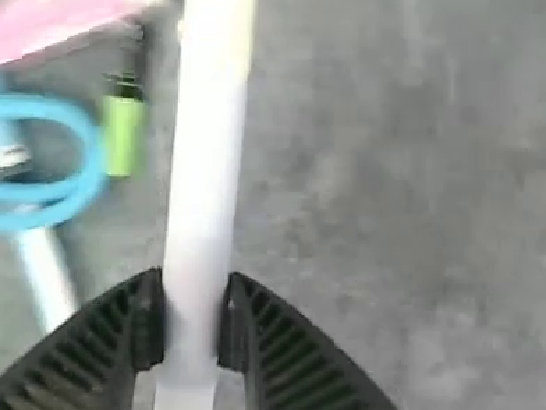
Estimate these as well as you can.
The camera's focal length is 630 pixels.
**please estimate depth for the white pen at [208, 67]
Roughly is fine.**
12 cm

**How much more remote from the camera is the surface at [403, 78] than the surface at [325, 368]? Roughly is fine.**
11 cm

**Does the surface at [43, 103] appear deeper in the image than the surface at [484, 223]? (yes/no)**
no

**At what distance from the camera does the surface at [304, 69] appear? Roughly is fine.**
21 cm

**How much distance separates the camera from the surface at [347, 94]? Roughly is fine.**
22 cm

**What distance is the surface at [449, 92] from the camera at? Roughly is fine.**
22 cm

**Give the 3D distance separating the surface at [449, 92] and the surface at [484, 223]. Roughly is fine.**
5 cm

